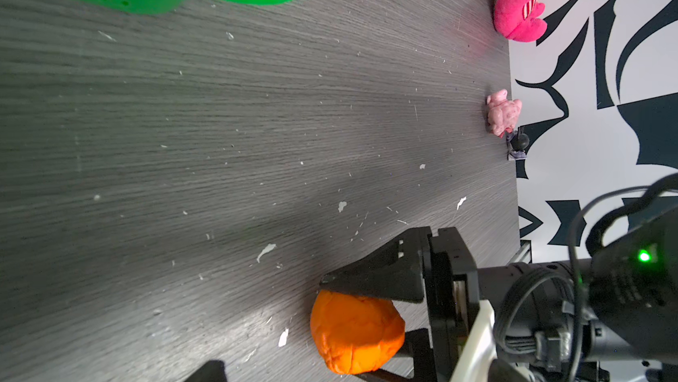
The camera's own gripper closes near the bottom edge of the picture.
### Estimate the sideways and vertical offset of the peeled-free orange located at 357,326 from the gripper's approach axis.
Right 5 millimetres, down 40 millimetres.

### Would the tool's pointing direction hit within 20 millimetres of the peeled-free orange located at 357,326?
No.

